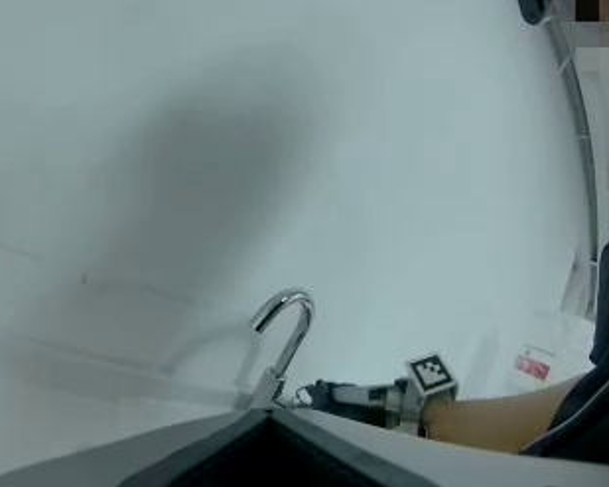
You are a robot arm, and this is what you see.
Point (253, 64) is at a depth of 42.7 centimeters.
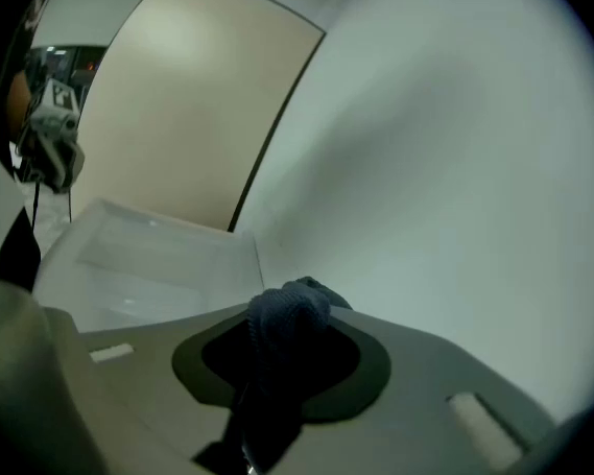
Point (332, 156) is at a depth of 28.3 centimeters.
